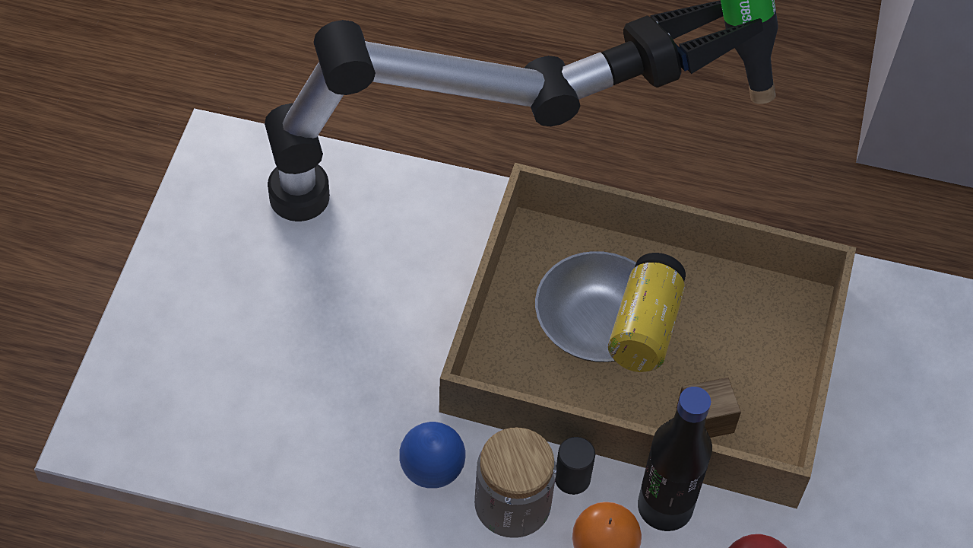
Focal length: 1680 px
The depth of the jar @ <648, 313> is 1.79 metres.
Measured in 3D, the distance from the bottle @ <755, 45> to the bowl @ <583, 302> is 0.36 metres.
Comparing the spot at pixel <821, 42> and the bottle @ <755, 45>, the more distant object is the spot at pixel <821, 42>.
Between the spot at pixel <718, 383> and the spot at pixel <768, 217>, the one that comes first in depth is the spot at pixel <718, 383>.
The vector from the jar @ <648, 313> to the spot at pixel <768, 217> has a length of 1.28 metres.
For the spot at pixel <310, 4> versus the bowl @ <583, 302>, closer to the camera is the bowl @ <583, 302>.
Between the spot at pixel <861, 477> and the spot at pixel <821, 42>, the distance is 1.60 metres.
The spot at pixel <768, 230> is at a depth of 1.90 metres.
